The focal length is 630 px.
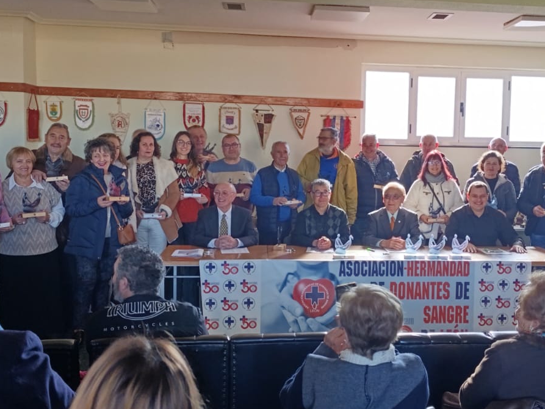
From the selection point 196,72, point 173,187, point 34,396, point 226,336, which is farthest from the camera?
point 196,72

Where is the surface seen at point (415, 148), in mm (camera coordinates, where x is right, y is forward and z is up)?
(1661, 7171, 656)

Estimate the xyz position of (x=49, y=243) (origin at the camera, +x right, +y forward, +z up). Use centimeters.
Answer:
(-152, 460, -27)

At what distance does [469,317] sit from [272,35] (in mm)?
4019

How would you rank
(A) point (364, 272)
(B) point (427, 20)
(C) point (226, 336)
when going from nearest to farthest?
(C) point (226, 336), (A) point (364, 272), (B) point (427, 20)

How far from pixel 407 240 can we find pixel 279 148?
1.48 metres

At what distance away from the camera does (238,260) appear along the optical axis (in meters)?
4.14

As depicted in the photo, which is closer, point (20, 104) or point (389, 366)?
point (389, 366)

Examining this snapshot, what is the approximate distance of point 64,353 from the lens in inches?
92.8

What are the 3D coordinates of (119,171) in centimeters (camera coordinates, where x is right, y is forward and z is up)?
(-109, 473, 24)

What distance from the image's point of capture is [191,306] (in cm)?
258

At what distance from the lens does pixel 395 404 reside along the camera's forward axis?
1.84 m

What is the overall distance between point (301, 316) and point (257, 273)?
0.40m

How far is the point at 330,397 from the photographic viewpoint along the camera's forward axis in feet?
6.08

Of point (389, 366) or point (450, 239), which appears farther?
point (450, 239)

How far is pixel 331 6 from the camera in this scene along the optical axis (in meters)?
5.32

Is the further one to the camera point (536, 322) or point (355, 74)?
point (355, 74)

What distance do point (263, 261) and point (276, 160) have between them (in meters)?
1.47

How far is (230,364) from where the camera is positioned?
2.35 m

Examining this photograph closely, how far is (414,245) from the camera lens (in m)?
4.46

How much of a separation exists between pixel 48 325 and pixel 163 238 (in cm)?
100

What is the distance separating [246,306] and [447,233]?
1.67 metres

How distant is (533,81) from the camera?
23.6ft
